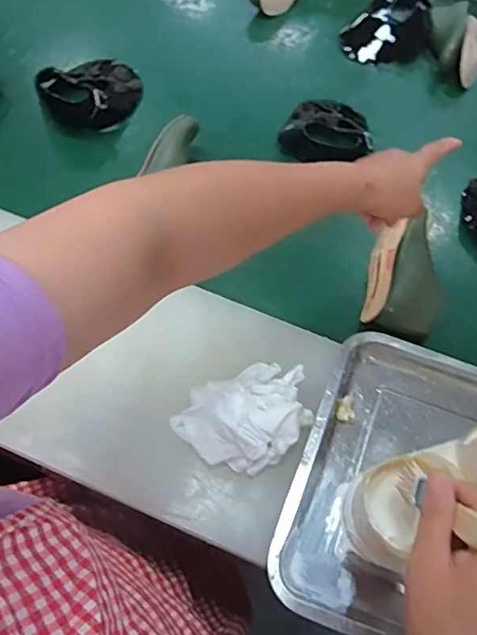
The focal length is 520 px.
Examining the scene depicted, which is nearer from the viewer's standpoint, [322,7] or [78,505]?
[78,505]

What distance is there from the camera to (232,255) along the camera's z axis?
402mm

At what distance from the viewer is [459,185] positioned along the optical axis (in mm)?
794

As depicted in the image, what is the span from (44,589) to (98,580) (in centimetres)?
3.6

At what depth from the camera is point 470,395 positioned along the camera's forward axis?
0.540 m

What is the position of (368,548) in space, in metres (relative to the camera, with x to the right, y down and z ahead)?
(0.119, 0.213, 0.458)

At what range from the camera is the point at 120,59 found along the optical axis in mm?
965

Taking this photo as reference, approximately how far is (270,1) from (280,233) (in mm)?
766

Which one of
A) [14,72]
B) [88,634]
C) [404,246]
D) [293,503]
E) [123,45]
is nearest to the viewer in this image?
[88,634]

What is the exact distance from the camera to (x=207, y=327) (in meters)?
0.579

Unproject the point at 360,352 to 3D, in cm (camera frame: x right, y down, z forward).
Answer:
(13.6, 4.0, 56.9)

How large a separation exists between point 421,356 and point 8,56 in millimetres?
820

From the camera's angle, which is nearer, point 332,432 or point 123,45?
point 332,432

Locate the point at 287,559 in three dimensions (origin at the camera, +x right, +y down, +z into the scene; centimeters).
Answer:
(4.6, 22.2, 46.0)

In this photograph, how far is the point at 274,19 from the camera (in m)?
1.021

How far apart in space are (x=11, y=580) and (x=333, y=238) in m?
0.570

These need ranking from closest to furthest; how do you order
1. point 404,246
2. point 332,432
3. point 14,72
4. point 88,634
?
point 88,634 → point 332,432 → point 404,246 → point 14,72

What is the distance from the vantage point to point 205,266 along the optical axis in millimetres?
384

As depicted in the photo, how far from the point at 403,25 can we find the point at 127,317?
0.877m

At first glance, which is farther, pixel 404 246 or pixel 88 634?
pixel 404 246

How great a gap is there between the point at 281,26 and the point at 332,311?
0.626 meters

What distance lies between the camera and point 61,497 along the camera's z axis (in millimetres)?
582

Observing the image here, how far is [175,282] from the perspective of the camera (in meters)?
0.375
